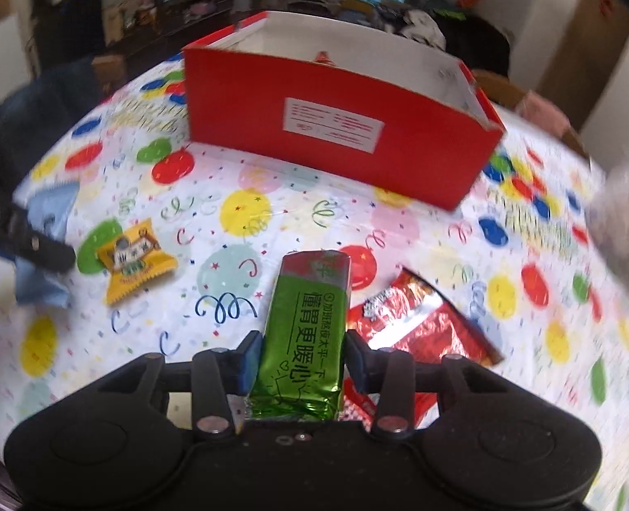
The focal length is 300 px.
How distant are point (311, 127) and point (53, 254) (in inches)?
8.43

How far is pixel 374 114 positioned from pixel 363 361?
19.2 centimetres

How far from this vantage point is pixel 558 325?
8.91 inches

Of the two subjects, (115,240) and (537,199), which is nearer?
(115,240)

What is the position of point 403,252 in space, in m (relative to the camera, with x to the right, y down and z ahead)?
(0.073, -0.003, 0.243)

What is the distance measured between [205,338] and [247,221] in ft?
0.33

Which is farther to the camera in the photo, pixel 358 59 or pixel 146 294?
pixel 358 59

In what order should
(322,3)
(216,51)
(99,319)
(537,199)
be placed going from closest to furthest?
(99,319), (216,51), (537,199), (322,3)

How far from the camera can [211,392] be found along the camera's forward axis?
68mm

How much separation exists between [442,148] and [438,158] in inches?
0.43

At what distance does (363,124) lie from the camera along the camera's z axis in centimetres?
23.0

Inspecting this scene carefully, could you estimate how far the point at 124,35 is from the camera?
5.311ft

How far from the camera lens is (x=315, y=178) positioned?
0.28m

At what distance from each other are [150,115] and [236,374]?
0.35m

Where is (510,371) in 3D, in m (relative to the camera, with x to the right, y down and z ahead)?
(0.159, 0.091, 0.195)

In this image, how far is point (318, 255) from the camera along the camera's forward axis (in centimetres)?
17.7

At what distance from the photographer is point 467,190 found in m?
0.26

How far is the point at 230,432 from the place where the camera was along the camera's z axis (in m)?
0.05

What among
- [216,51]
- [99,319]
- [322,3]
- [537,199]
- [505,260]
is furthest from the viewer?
[322,3]

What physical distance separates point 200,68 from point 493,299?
0.32 metres

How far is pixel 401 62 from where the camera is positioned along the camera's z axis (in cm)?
34.6

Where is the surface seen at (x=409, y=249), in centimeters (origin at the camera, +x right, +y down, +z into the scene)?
(7.9, -0.6, 24.6)

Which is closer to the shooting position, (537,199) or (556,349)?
(556,349)
